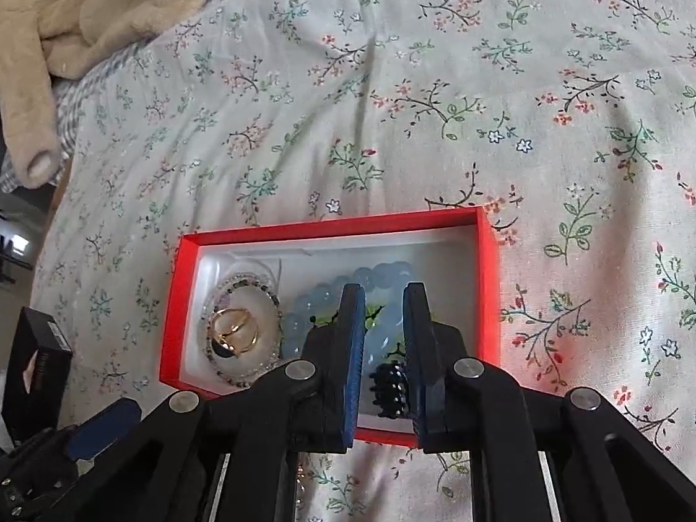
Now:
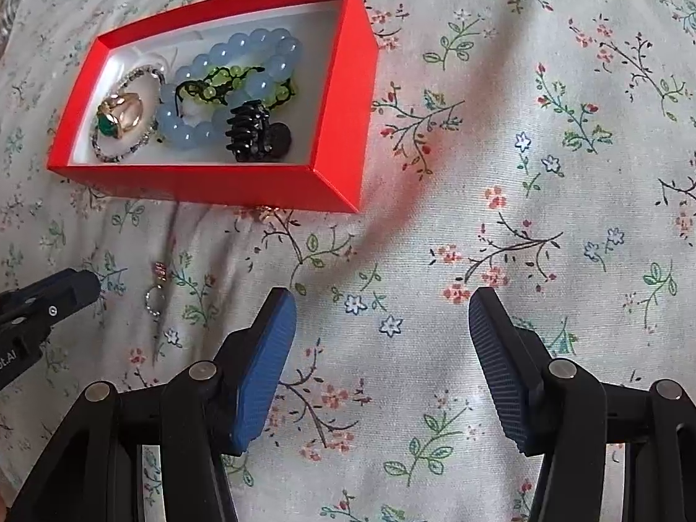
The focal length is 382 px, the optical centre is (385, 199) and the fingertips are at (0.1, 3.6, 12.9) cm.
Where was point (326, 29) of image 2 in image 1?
[458, 262]
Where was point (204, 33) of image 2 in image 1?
[312, 252]
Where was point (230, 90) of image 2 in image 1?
[363, 330]
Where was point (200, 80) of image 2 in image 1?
[328, 318]
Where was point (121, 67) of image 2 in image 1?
[217, 267]
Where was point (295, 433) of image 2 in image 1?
out of view
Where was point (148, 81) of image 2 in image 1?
[257, 295]
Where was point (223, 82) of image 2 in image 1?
[353, 319]
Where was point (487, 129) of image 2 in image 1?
[615, 332]
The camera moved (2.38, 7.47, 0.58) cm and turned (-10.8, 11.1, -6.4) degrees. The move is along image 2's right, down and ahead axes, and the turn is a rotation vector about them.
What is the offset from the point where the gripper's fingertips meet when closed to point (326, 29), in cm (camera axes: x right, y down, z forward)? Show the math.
In image 1: (458, 262)
Lens distortion: too large to triangulate
Estimated depth ≈ 15.5 cm
Right of the camera ≈ -2.6 cm
Down from the camera ≈ -7.5 cm
From the fingertips = (right, down, depth) - fingertips = (-2.6, -7.5, 15.5) - (0.1, 3.6, 12.9) = (-2.7, -11.1, 2.6) cm
Would closing now pinch that exact spot? no
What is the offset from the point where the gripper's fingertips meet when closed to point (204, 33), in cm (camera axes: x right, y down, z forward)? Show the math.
In image 1: (312, 252)
Lens distortion: too large to triangulate
Estimated depth ≈ 17.5 cm
Right of the camera ≈ -9.8 cm
Down from the camera ≈ -9.0 cm
From the fingertips = (right, down, depth) - fingertips = (-9.8, -9.0, 17.5) - (0.1, 3.6, 12.9) = (-9.9, -12.6, 4.6) cm
Would closing now pinch that exact spot? no
